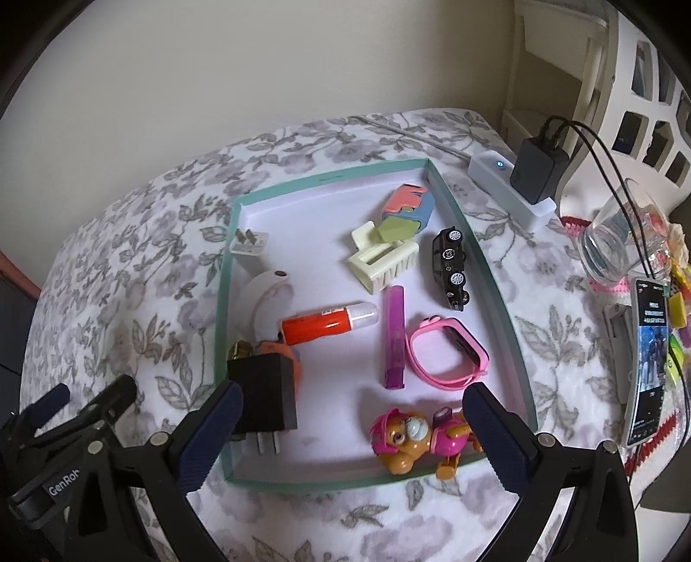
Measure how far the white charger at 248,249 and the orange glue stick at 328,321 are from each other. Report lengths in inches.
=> 3.9
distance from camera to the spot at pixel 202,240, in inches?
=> 11.9
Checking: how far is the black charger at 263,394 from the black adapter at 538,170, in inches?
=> 12.0
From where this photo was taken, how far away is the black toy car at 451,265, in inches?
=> 7.8
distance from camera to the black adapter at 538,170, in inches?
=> 7.3
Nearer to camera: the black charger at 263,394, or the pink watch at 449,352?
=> black charger
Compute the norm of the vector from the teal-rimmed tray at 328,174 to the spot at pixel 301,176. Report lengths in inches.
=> 2.7
